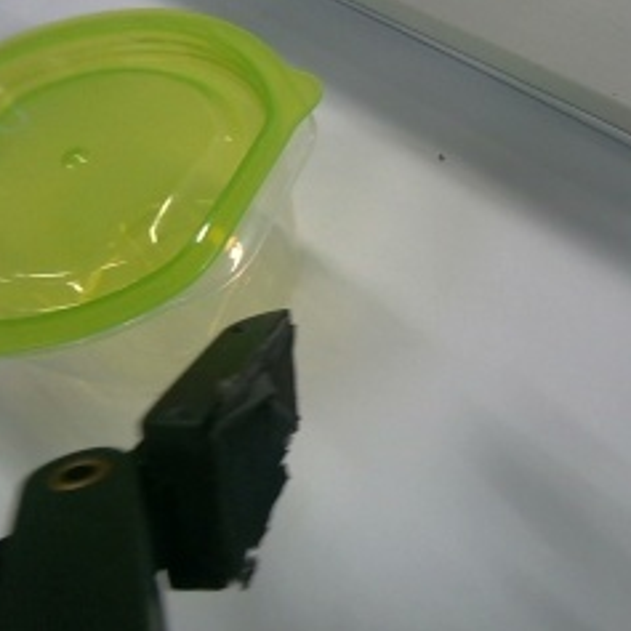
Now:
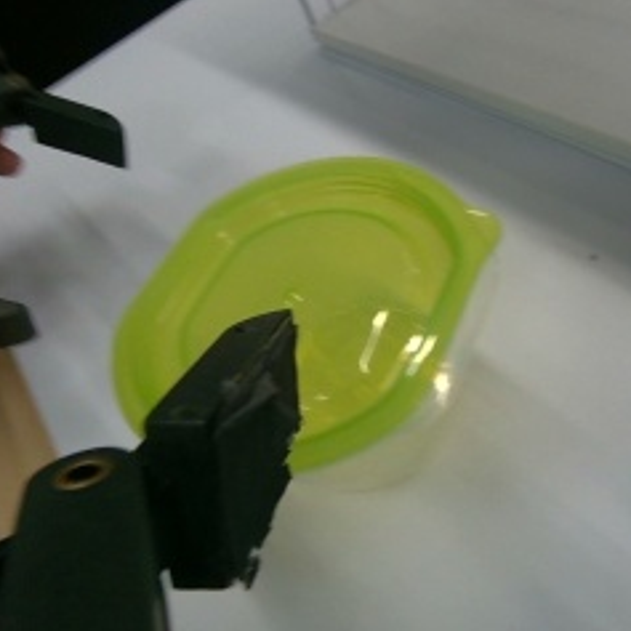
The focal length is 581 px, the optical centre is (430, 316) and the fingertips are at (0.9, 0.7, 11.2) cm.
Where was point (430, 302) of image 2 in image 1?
[233, 166]
